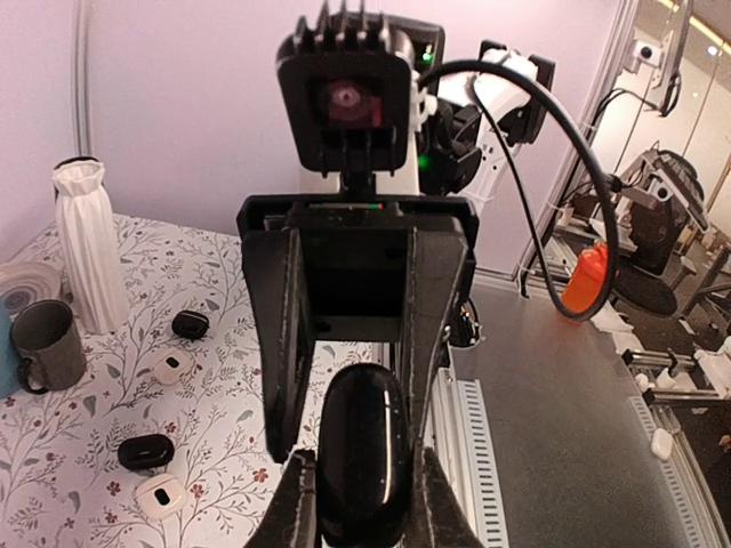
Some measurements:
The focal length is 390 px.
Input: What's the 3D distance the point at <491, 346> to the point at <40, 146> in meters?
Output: 0.946
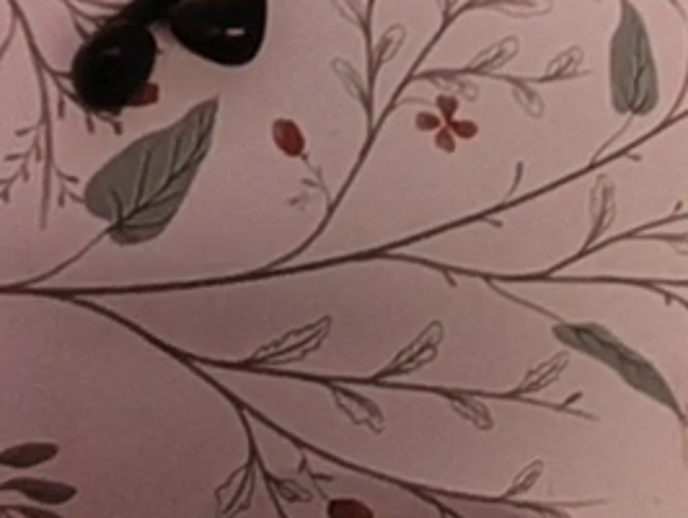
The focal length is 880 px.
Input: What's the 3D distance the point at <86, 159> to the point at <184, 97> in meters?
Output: 0.023
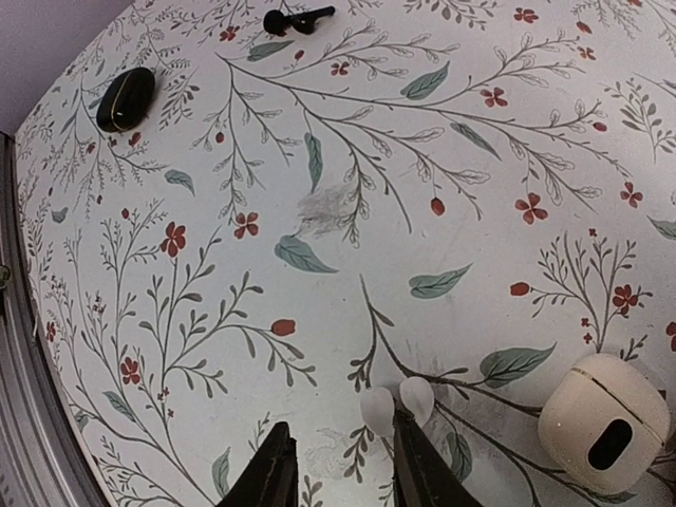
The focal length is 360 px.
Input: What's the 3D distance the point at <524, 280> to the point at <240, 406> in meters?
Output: 0.133
